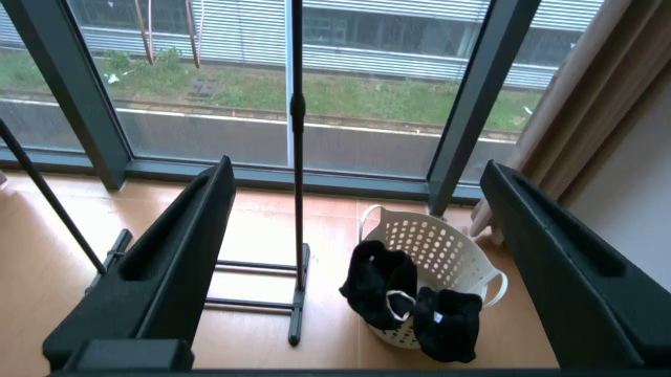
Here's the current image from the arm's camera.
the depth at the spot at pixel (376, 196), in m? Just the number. 1.60
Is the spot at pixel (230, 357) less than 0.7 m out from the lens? No.
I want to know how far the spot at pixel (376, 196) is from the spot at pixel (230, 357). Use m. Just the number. 0.90
